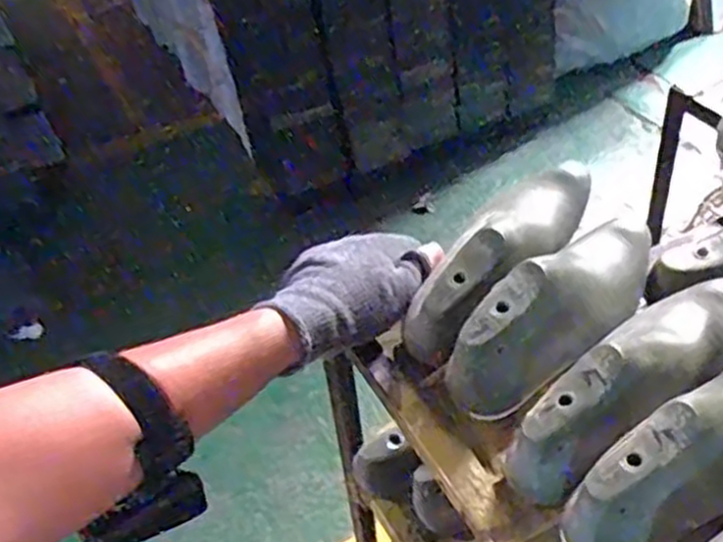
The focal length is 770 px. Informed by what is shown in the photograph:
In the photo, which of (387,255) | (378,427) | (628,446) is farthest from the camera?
(378,427)

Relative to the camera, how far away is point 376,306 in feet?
1.874

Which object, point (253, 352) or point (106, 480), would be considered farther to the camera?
point (253, 352)

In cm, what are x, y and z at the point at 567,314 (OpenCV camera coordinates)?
(15.1, 3.2, 54.2)

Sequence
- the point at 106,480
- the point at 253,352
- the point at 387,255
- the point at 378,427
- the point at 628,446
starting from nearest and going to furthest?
1. the point at 628,446
2. the point at 106,480
3. the point at 253,352
4. the point at 387,255
5. the point at 378,427

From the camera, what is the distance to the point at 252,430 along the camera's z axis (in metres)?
1.764

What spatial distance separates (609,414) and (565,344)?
0.101m

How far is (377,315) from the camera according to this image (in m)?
0.574

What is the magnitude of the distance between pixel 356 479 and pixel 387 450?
56 millimetres

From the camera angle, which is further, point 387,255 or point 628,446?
point 387,255

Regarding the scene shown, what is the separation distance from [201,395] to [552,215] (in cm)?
32.0

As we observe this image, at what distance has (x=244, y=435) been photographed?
5.771 ft

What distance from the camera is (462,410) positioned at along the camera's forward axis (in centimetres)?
52.3

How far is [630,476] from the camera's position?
0.399 metres

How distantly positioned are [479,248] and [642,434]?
18.8cm

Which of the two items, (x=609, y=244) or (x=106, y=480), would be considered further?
(x=609, y=244)

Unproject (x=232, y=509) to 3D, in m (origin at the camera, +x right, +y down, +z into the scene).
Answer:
(-0.264, 0.508, 1.660)

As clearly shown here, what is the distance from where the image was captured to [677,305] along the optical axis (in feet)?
1.822

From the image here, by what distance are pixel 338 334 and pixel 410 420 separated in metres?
0.081

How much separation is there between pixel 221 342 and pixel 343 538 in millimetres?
1190

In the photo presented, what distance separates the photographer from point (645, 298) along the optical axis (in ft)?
1.970

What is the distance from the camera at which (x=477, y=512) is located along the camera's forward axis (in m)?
0.471

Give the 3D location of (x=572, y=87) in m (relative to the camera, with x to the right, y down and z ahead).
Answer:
(0.779, -0.667, 2.786)
